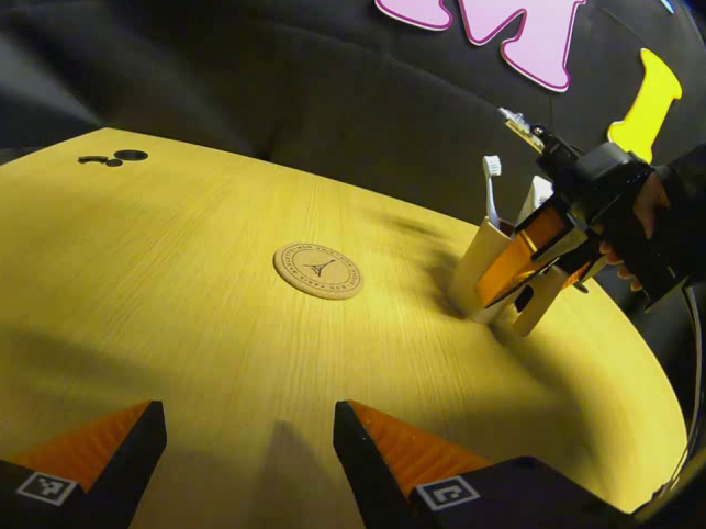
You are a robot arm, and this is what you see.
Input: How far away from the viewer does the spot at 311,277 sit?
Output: 32.1cm
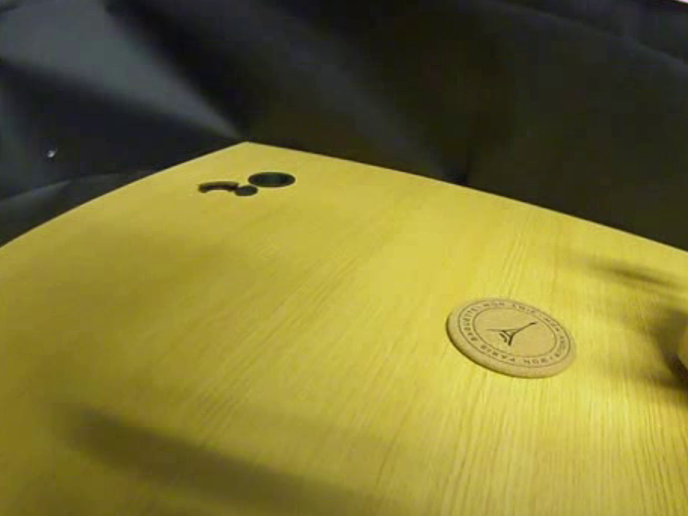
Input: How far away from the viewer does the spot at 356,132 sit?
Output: 58.8cm
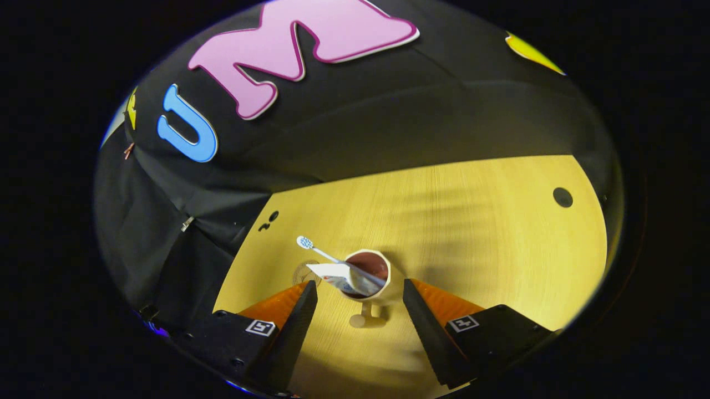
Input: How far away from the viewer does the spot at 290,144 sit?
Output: 37.1cm
